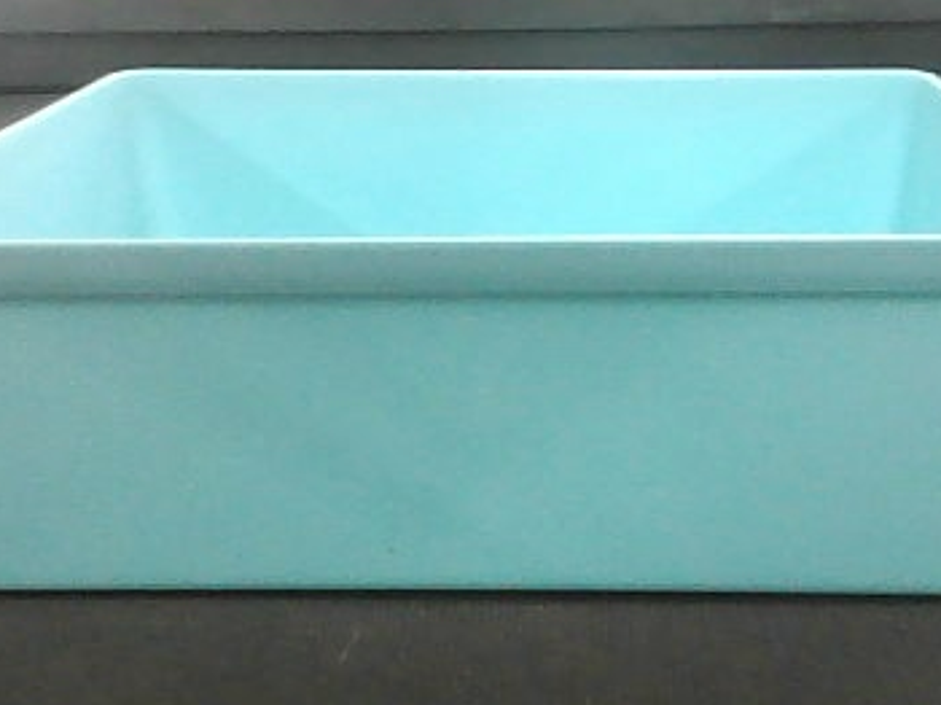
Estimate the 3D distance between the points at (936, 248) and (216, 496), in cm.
18.8
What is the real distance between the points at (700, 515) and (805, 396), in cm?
4.1
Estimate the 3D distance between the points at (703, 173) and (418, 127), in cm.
11.5
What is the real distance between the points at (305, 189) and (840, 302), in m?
0.29
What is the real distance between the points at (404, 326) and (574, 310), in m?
0.04
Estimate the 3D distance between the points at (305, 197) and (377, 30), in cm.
57.5
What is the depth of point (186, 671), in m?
0.33
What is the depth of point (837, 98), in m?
0.52
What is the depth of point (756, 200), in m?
0.53
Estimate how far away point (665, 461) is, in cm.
33.4
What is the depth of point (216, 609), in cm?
35.1
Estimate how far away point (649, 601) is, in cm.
35.0
